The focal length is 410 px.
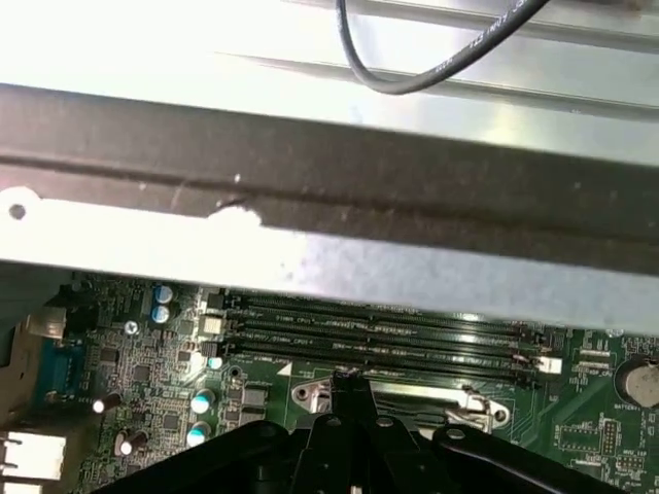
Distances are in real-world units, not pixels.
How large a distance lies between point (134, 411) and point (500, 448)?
164mm

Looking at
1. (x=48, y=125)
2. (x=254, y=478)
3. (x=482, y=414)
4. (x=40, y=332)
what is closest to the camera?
(x=48, y=125)

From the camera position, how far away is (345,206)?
0.145 ft

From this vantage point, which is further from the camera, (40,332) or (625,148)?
(625,148)

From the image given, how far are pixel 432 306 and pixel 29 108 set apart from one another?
1.92 inches

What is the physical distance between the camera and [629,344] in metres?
0.199

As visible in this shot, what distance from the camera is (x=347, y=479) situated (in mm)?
83

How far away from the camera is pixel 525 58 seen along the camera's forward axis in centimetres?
22.8

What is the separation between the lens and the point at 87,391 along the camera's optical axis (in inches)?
7.51

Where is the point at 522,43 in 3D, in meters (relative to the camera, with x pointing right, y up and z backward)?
(0.110, 0.119, -0.228)

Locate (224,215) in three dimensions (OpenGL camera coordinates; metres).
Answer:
(-0.011, 0.004, -0.044)

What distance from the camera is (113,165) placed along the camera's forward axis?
1.71 inches

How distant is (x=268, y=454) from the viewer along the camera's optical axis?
3.91 inches

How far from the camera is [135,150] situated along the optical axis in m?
0.043

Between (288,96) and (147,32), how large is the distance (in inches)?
3.25

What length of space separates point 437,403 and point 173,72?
21.8cm

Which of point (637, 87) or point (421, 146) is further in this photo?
point (637, 87)

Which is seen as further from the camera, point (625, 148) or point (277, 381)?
point (625, 148)

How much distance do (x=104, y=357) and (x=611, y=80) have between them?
0.306 metres

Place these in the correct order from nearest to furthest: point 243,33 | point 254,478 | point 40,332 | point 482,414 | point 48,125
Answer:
1. point 48,125
2. point 254,478
3. point 40,332
4. point 482,414
5. point 243,33

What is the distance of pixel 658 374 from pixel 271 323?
187mm

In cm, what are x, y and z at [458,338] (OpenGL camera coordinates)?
(6.3, -4.0, -19.5)

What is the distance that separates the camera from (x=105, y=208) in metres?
0.044
